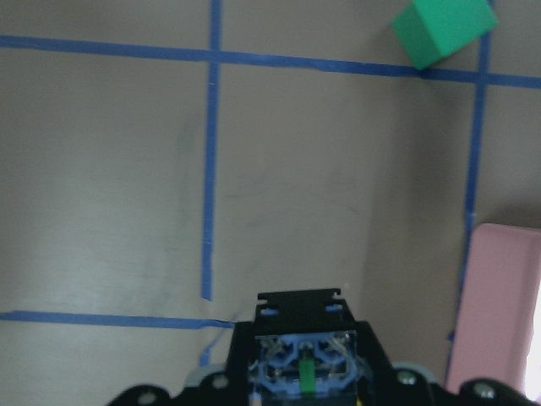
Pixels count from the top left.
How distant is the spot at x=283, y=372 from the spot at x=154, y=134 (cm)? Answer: 25.7 cm.
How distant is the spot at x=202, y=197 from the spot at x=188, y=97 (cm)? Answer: 8.6 cm.
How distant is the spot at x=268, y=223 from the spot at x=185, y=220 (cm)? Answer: 7.3 cm.
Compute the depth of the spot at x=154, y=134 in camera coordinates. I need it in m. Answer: 0.336 m.
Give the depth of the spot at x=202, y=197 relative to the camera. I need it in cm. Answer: 34.4 cm.
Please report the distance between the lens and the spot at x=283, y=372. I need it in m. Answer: 0.133 m.
